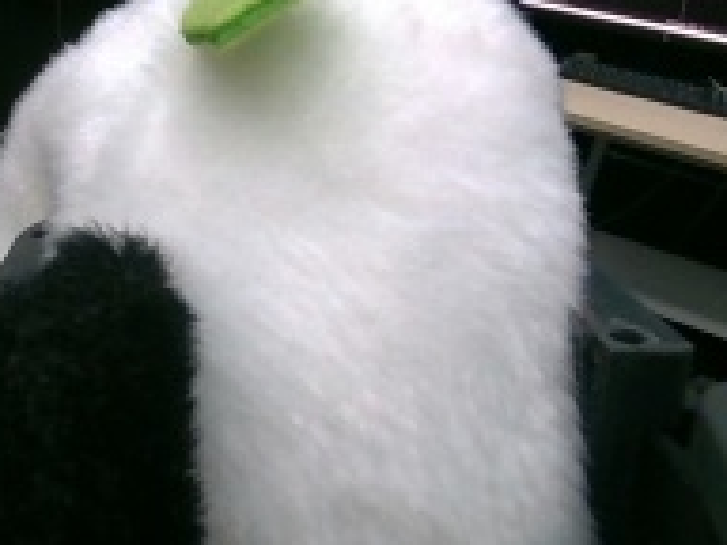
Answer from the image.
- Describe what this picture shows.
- A fuzzy black-and-white plush toy with a green piece at its top fills most of the view, with a desk and some dark equipment behind it.
- If I'm looking through this camera, how far away is the panda plush near column 323, row 308? [m] Roughly is fine. Return JSON.
- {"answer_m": 0.07}
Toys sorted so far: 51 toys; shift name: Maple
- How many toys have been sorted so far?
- 51 toys
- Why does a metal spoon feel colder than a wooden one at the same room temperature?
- Metal conducts heat away from your hand faster than wood does.
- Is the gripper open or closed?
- It looks open.
- In terms of distance from the camera, by what margin does the spot at column 35, row 28 exceed the spot at column 164, row 164? [m] Roughly is fine. Return JSON.
- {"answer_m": 1.33}
